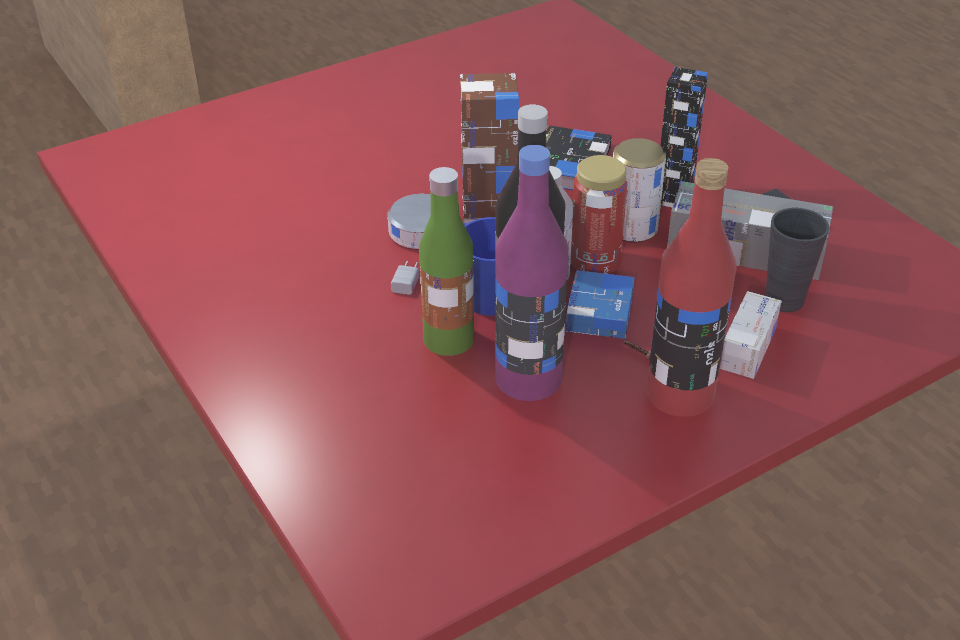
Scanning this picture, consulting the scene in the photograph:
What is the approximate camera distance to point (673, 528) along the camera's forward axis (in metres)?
2.164

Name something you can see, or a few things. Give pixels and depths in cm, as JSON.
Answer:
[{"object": "bottle", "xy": [446, 270], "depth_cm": 130.8}]

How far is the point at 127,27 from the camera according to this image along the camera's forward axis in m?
2.879

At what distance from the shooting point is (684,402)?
4.257ft

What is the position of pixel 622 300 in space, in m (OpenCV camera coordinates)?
(0.170, -0.023, 1.420)

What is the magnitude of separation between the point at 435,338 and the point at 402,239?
20.8cm

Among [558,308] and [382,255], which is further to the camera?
[382,255]

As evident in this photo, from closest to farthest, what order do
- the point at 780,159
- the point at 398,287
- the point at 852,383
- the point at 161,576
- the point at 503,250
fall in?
the point at 503,250
the point at 852,383
the point at 398,287
the point at 780,159
the point at 161,576

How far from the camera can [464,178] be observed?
5.033 ft

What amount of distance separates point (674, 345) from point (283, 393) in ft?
1.440

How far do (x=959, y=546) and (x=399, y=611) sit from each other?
4.523 ft

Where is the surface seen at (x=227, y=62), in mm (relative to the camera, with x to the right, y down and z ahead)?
(-741, -756, 3503)

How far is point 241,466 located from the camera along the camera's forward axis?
126.0 centimetres

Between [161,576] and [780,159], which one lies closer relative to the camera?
[780,159]

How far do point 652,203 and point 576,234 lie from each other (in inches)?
4.64

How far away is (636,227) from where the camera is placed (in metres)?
1.534

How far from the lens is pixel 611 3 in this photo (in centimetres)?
377.8

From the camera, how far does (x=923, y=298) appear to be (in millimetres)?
1463
